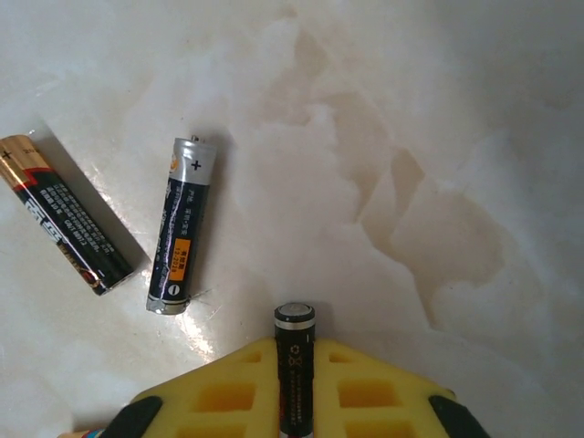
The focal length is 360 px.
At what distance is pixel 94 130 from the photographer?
0.090m

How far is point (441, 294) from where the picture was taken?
91 millimetres

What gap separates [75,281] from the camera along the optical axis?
96mm

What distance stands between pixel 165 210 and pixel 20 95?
0.049m

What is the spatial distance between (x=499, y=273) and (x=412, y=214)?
0.027 metres

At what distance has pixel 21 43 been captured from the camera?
8.8 centimetres

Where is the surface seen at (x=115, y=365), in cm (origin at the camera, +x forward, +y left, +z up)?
(9.8, 4.9, -3.9)

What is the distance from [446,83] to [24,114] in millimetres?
105

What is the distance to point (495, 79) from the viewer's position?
8.4 centimetres

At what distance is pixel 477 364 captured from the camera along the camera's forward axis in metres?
0.093

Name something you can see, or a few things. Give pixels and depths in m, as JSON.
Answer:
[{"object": "table", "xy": [437, 138], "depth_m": 0.086}]

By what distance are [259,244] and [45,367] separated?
7.1 centimetres

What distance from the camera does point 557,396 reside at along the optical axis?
0.304ft

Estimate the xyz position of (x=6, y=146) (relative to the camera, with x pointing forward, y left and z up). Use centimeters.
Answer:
(8.3, 6.7, 1.8)

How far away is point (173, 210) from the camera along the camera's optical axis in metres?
0.083
